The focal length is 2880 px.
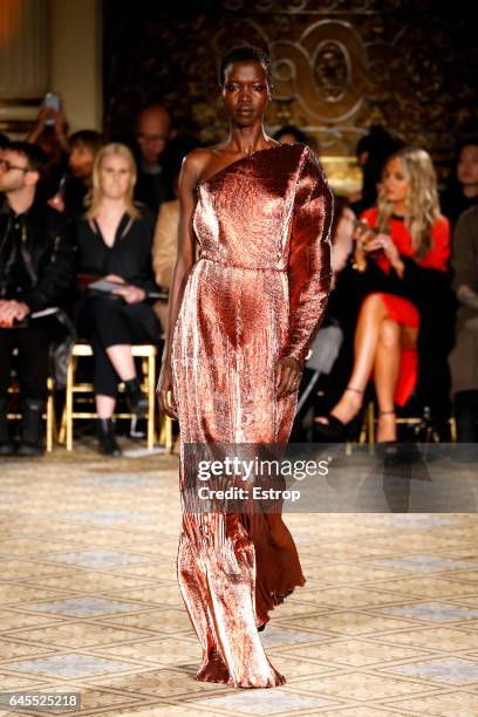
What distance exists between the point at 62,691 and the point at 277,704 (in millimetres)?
500

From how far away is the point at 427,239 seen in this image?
13.7 metres

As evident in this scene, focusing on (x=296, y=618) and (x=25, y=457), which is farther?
(x=25, y=457)

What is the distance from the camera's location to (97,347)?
14224 mm

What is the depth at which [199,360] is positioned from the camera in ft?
21.8

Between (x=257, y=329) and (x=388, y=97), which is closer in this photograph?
(x=257, y=329)

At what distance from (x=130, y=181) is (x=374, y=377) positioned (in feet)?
6.78

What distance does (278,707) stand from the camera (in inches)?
245

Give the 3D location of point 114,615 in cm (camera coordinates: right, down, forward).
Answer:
(-34, 70, 788)

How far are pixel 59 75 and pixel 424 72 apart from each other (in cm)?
241

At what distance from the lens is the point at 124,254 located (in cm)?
1463

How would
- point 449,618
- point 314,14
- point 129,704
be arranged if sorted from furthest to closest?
point 314,14
point 449,618
point 129,704

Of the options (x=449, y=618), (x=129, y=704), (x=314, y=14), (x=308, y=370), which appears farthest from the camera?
(x=314, y=14)

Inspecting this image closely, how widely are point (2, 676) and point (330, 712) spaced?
2.91 feet

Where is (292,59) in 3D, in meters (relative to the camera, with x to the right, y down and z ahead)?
(0.35, -1.96, 18.84)

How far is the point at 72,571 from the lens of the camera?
898 cm

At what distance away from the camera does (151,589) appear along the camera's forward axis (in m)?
8.49

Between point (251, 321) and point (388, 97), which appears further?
point (388, 97)

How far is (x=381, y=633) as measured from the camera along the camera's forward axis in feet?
24.6

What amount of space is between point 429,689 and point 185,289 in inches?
43.3

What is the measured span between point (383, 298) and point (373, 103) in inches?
219

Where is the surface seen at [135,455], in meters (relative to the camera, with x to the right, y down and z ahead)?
(-0.51, 0.48, 14.25)

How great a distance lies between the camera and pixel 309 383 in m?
13.4
